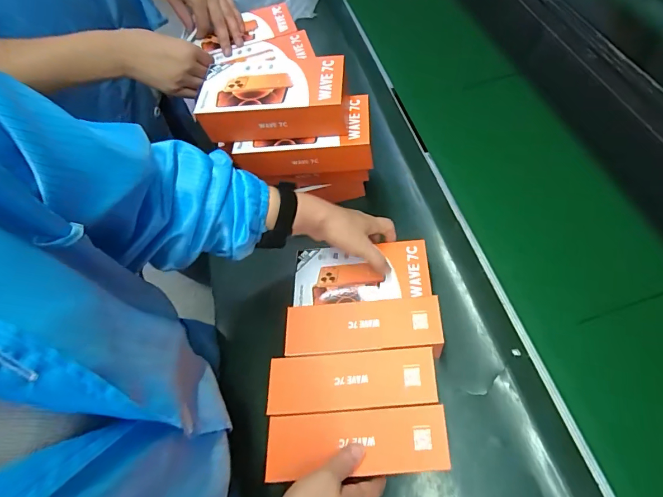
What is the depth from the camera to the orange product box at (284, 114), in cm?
50.5
